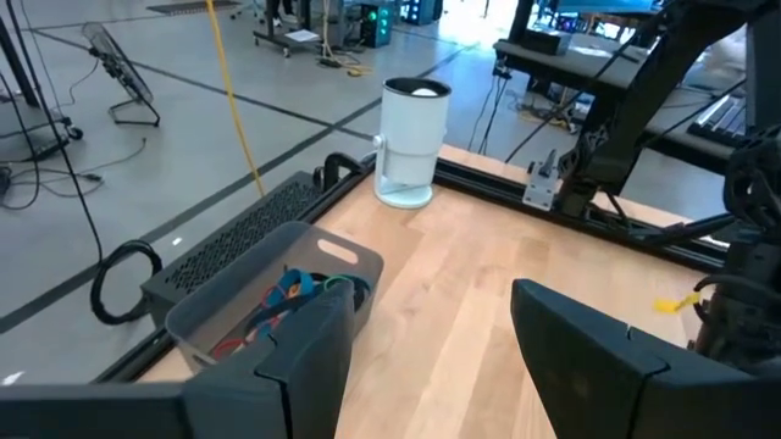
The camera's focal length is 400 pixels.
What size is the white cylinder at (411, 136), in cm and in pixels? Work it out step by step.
Real size ≈ 17.2 cm
Edge pixels: (406, 184), (418, 78)
Size in the image = √((418 − 406)² + (184 − 78)²) = 107 px
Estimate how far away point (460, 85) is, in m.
4.094
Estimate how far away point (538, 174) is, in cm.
78.8
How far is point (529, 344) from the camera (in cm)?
9.5
